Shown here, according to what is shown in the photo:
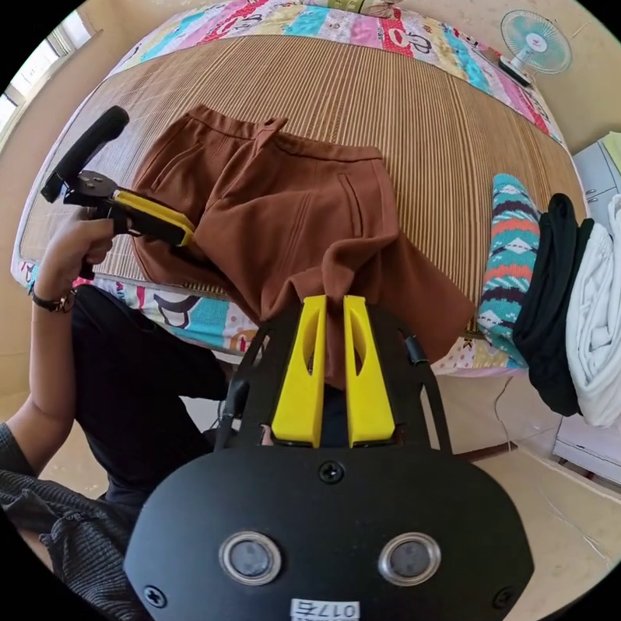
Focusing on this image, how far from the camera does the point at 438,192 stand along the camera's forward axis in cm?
33.6

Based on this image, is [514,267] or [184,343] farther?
[184,343]

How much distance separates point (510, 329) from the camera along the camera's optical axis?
0.255 meters

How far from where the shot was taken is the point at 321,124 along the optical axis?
0.334 metres

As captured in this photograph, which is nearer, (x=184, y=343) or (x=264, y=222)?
(x=264, y=222)

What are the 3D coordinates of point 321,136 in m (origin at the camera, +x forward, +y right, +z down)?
(0.333, 0.015, -0.327)

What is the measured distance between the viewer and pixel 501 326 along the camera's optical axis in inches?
10.46

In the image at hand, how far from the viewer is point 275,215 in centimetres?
25.0

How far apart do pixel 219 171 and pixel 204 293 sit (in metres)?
0.203

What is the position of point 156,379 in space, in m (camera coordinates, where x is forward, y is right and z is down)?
(0.331, -0.279, 0.125)

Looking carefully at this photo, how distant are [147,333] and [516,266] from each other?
0.651 m

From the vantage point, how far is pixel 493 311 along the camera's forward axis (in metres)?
0.281

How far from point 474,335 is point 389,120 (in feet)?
1.567

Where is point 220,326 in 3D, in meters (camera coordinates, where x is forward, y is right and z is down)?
(0.329, -0.142, 0.025)

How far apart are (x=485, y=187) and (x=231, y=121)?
551 millimetres

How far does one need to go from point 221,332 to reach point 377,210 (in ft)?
0.978

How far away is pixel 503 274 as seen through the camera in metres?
0.278

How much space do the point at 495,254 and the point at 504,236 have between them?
0.130 ft

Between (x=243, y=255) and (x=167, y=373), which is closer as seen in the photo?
(x=243, y=255)

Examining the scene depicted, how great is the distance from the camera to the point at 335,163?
31.2 centimetres

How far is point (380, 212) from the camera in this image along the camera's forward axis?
0.278 m
